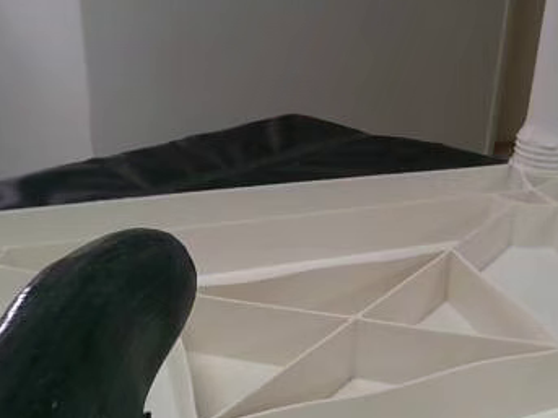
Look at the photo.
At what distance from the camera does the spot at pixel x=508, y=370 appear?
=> 11.4 inches
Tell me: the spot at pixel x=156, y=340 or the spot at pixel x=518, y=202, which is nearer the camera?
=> The spot at pixel x=156, y=340
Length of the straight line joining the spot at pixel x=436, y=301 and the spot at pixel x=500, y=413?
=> 4.5 inches
